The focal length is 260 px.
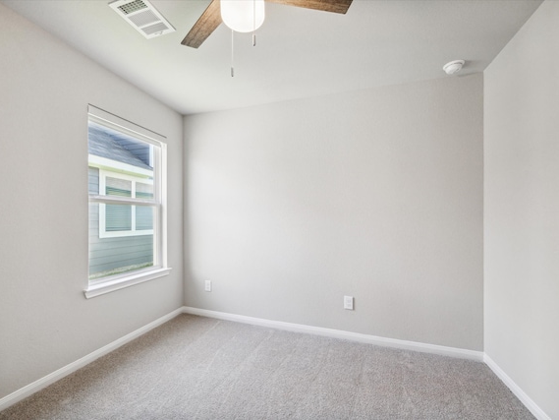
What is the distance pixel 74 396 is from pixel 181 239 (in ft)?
5.90

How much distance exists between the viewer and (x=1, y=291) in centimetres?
158

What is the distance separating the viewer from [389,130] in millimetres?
2557

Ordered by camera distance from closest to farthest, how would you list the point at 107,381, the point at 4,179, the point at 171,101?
the point at 4,179 → the point at 107,381 → the point at 171,101

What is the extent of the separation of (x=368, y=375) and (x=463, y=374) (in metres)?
0.73

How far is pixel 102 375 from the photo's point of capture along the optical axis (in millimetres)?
1982

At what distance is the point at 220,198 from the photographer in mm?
3156

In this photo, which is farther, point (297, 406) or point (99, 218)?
point (99, 218)

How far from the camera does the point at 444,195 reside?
7.89 ft

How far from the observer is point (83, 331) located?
2.08 meters

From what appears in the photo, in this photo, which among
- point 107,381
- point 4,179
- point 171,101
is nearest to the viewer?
point 4,179

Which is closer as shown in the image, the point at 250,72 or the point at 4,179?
the point at 4,179

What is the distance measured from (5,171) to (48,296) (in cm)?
89

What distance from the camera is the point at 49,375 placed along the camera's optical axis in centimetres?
184

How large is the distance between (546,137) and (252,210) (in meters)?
2.38

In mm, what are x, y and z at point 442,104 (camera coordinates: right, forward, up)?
(1449, 2410, 937)

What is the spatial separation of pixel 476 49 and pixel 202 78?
7.23 ft

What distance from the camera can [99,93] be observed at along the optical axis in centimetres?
222

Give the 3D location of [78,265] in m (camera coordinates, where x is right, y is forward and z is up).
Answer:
(-1.60, 2.05, -0.44)

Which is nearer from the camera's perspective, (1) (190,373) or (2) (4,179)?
(2) (4,179)

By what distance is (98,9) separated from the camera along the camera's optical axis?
1.60m

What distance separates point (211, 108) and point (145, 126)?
78 cm

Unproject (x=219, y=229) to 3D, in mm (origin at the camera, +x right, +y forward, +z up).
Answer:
(-725, 3161, -235)
